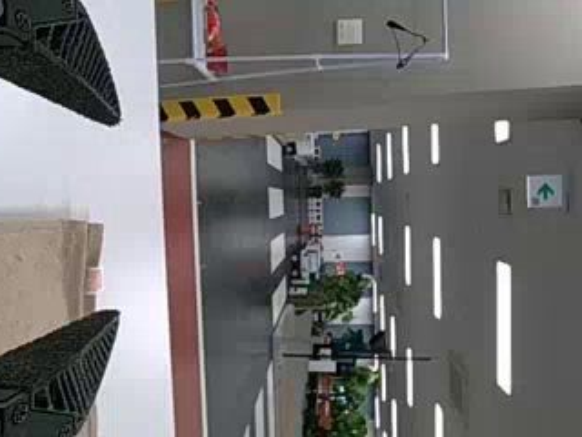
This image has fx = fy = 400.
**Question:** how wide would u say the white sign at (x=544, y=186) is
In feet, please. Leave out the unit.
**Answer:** 0.7

